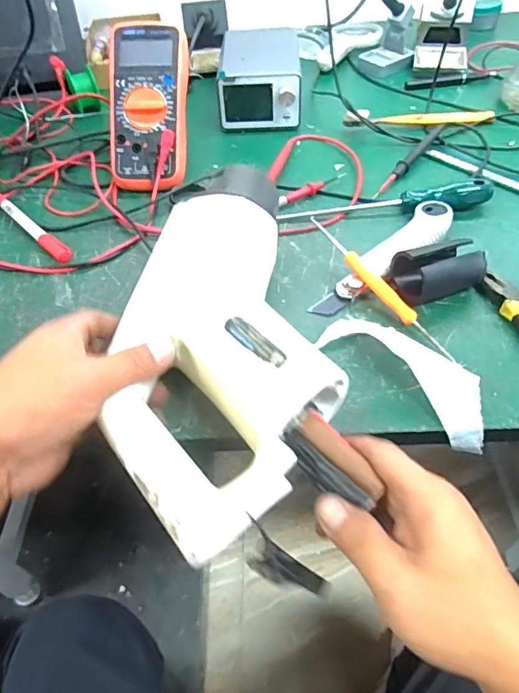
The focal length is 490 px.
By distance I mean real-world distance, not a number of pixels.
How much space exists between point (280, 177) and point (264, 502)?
1.245ft

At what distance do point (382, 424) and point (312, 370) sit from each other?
0.082 m

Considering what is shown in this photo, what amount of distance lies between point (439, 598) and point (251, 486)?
104 mm

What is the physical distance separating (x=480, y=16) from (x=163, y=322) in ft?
2.817

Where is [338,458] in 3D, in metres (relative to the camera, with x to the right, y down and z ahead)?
(0.044, 0.062, 0.270)

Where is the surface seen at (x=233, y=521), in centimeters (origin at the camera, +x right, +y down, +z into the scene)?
(-1.4, 9.4, 26.0)

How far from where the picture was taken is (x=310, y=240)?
464 mm

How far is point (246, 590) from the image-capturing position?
989 mm

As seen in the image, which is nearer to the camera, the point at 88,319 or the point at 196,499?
the point at 196,499

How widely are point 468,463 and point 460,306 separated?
816 mm

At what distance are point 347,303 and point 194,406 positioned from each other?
0.155 metres

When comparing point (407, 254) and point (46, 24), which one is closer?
point (407, 254)

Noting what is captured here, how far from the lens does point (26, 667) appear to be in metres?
0.470

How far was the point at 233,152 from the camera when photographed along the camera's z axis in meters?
0.581

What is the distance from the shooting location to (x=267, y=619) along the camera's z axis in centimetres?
94.9

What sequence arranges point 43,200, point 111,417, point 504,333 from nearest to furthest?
1. point 111,417
2. point 504,333
3. point 43,200

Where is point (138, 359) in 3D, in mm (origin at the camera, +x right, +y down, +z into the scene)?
(-69, 7, 277)

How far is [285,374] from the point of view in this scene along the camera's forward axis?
27.6cm

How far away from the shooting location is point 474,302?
1.314ft

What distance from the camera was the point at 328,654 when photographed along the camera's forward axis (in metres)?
0.901

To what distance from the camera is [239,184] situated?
0.389 m

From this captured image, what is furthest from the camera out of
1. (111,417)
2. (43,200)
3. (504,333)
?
(43,200)
